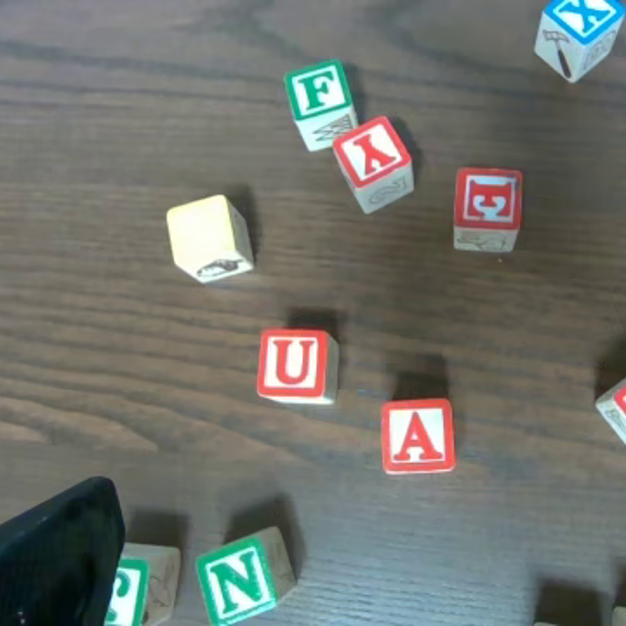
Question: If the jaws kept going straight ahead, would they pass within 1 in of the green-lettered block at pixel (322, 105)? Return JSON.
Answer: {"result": false}

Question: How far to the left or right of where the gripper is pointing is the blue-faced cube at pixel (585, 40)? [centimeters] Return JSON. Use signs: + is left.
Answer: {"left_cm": -9.6}

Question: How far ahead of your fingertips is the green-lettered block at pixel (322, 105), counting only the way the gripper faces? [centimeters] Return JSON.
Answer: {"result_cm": 22.9}

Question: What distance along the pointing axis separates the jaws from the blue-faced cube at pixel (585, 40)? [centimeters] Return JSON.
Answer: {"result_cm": 23.7}

